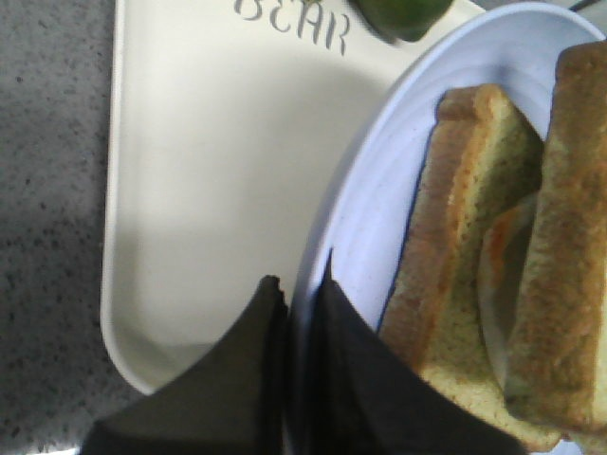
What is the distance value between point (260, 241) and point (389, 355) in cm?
14.7

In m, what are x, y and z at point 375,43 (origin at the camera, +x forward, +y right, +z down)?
(0.316, 0.048, -0.110)

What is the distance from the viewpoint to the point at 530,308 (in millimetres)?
129

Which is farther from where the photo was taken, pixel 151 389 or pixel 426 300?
pixel 151 389

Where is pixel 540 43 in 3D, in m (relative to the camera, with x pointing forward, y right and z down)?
(0.179, 0.090, -0.062)

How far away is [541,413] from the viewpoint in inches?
4.70

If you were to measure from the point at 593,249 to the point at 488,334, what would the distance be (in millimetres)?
50

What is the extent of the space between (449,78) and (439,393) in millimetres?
126

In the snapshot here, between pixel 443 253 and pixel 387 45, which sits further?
pixel 387 45

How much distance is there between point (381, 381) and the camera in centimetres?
7.5

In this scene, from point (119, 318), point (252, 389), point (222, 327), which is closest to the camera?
point (252, 389)

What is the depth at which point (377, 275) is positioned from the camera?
0.161 m

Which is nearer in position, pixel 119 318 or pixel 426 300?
pixel 426 300

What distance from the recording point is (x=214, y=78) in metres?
0.232

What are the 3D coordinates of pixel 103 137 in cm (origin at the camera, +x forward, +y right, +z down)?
(19.5, -8.3, -2.9)

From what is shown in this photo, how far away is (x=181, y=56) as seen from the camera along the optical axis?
0.223m

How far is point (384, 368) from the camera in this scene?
0.263ft

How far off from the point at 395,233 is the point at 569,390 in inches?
2.72

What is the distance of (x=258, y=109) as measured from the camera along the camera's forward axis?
0.244 meters

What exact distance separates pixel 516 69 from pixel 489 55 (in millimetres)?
20

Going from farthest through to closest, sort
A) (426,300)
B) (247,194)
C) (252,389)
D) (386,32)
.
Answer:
(386,32) → (247,194) → (426,300) → (252,389)

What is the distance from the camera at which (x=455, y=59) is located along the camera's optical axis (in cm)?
16.3
